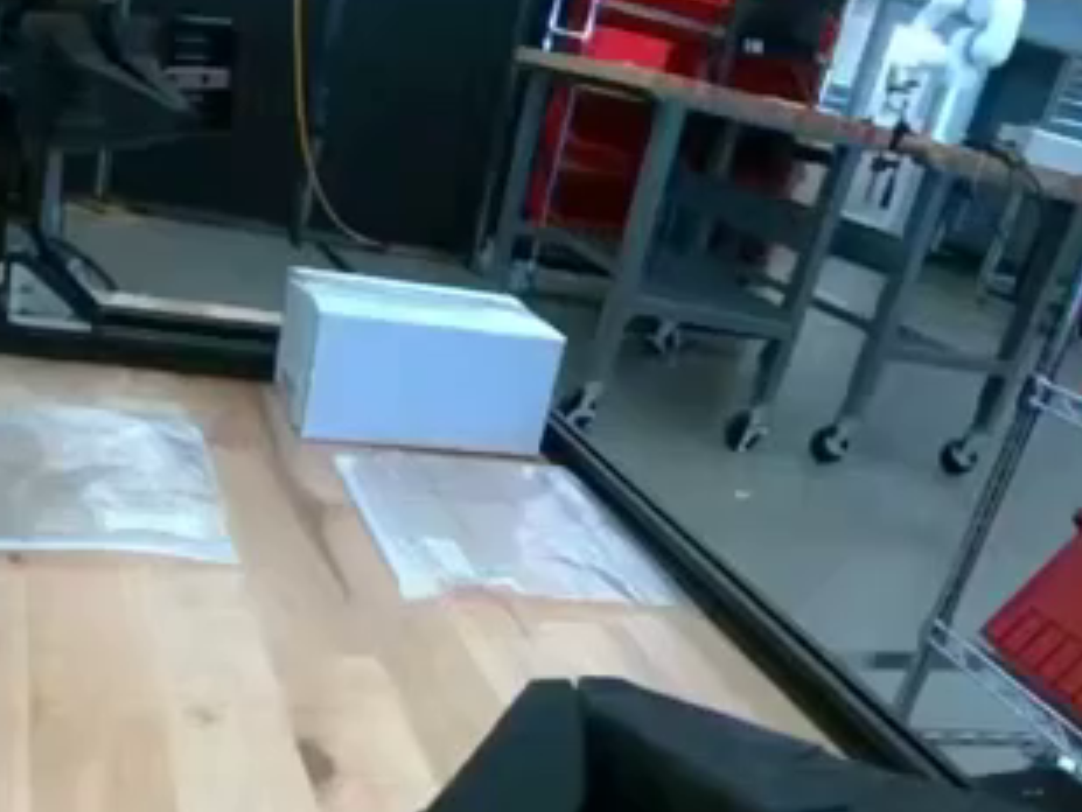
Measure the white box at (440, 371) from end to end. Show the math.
Real span ≈ 16.7 cm
Endpoints: (282, 350), (552, 386)
Span in the image = √((552 - 282)² + (386 - 350)²) = 272 px
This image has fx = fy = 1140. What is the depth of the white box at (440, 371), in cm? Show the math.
Depth = focal length × real span / span in the image = 1140 × 16.7 / 272 = 70.0 cm
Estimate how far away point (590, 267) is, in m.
4.371
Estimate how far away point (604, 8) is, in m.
3.964
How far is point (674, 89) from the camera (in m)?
3.322
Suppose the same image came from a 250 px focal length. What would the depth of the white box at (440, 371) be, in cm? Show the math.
Depth = focal length × real span / span in the image = 250 × 16.7 / 272 = 15.3 cm
